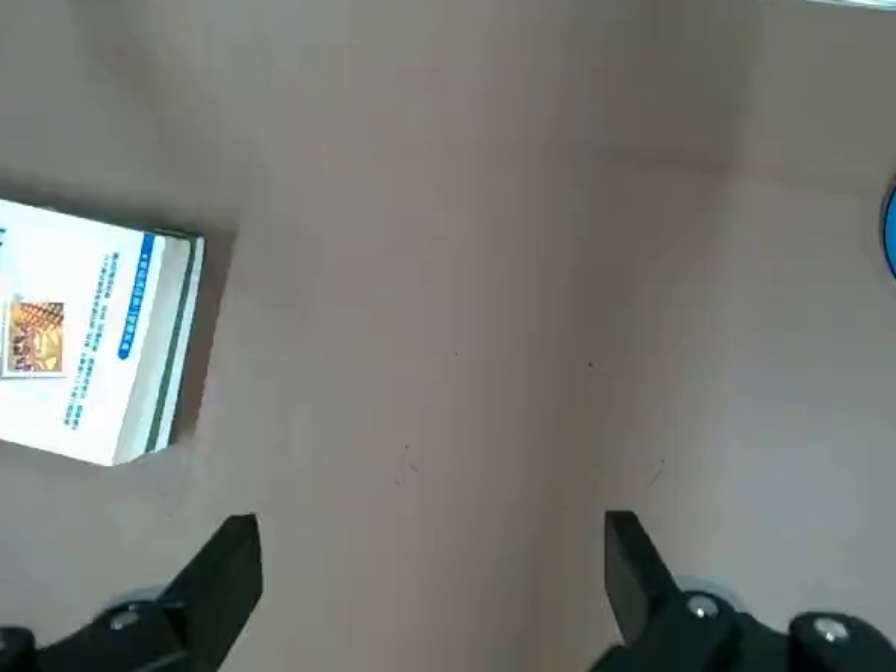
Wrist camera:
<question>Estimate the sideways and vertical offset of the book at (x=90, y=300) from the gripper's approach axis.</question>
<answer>Left: 26.3 cm / up: 3.2 cm.</answer>
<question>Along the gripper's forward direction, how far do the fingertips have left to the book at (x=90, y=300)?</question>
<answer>26.3 cm.</answer>
